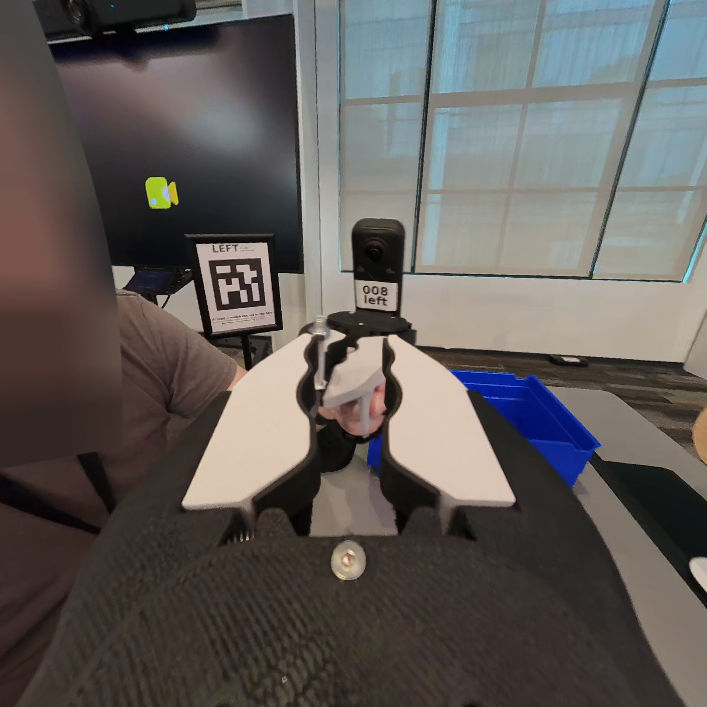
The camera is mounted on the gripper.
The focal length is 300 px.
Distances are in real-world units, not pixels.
Operator: How much distance lies between the spot at pixel (x=388, y=277) and the spot at pixel (x=593, y=323), point to point?
Robot: 10.6 feet
Operator: How long would a straight line from the spot at pixel (x=271, y=334) to the spot at pixel (x=552, y=335) be?
Robot: 8.7 feet
Operator: Determine whether the spot at pixel (x=388, y=277) or the spot at pixel (x=560, y=176) is closer to the camera.
Robot: The spot at pixel (x=388, y=277)
